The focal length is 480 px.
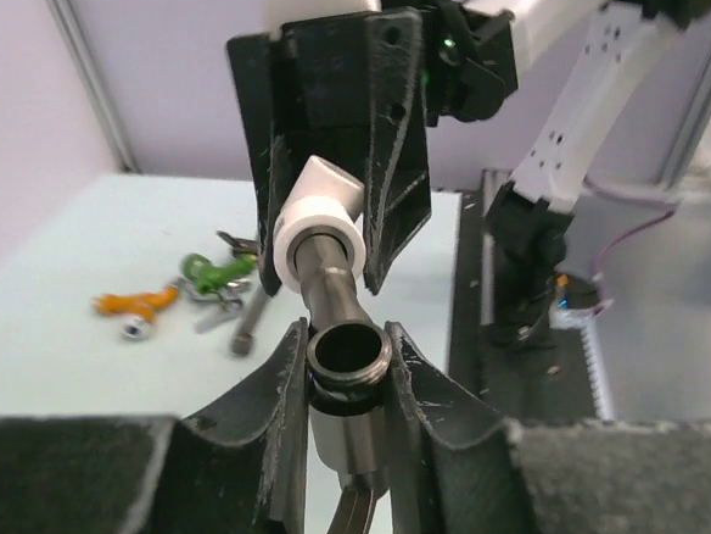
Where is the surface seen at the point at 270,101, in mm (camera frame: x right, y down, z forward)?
(-41, -80, 232)

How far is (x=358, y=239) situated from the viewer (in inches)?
7.32

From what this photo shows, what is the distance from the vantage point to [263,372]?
10.3cm

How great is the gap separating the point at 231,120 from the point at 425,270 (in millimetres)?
481

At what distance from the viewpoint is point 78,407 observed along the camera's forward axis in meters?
0.520

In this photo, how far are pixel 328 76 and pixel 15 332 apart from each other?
0.599 meters

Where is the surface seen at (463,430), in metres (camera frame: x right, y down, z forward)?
(0.016, 0.024, 0.069)

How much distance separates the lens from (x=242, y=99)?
0.234 m

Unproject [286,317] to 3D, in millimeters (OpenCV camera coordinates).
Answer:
(-89, 66, 615)

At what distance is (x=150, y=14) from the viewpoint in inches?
31.43

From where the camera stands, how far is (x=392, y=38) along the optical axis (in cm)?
21.4

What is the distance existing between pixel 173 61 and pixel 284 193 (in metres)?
0.748

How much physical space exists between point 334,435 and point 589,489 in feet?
0.319

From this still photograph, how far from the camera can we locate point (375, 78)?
219 mm

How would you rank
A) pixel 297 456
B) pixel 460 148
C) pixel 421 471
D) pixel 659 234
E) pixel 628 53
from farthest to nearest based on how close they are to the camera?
pixel 460 148, pixel 659 234, pixel 628 53, pixel 297 456, pixel 421 471

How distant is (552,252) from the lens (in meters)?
0.520

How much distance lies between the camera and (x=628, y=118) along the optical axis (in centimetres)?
73.7

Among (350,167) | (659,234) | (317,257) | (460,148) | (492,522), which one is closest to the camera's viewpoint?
(492,522)

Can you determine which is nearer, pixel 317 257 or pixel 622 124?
pixel 317 257

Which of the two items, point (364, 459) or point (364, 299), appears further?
point (364, 299)

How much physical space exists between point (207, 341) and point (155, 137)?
0.553 metres

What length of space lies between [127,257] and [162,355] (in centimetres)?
22.7

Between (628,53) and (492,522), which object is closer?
(492,522)
